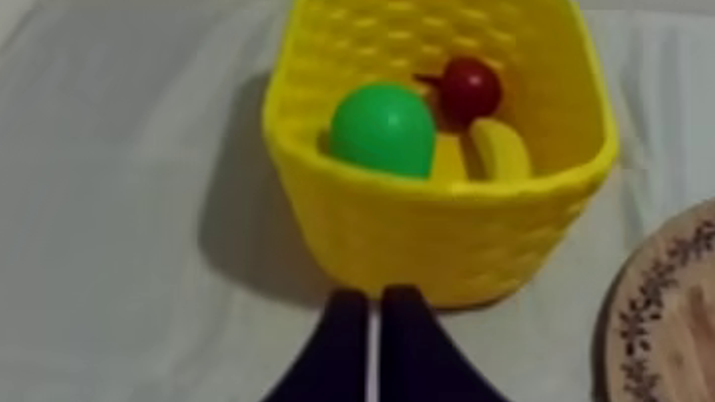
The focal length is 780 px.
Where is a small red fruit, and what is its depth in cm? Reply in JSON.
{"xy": [469, 86], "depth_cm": 54.9}
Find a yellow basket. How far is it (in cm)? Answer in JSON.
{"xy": [425, 235], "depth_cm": 39.1}
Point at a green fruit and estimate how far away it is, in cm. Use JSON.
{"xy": [381, 130], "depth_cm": 48.7}
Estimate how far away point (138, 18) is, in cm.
70.7
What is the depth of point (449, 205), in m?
0.37
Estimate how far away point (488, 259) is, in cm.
41.3
